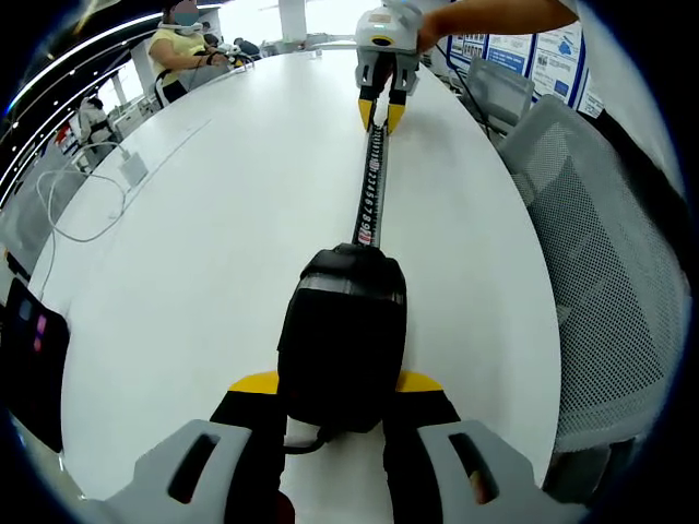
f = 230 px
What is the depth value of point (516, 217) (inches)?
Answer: I'd say 8.5 in.
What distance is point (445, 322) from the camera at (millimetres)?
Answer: Roughly 160 mm.
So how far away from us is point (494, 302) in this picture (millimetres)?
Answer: It's about 166 mm away.
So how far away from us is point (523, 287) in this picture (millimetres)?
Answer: 172 mm from the camera.
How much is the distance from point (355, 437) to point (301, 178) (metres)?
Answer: Somewhere around 0.249 m.
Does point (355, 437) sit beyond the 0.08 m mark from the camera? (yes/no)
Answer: Yes
